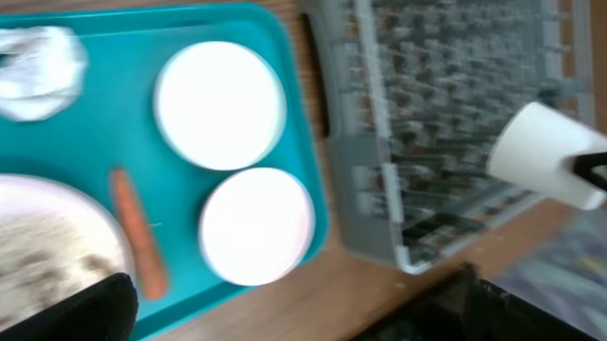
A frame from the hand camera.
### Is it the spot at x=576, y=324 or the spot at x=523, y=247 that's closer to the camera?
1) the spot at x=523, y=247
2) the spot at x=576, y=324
1

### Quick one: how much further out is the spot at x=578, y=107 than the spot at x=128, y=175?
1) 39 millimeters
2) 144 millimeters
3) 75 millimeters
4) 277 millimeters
4

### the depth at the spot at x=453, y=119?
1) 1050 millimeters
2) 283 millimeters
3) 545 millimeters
3

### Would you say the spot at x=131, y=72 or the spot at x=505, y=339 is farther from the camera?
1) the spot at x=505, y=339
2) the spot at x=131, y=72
2

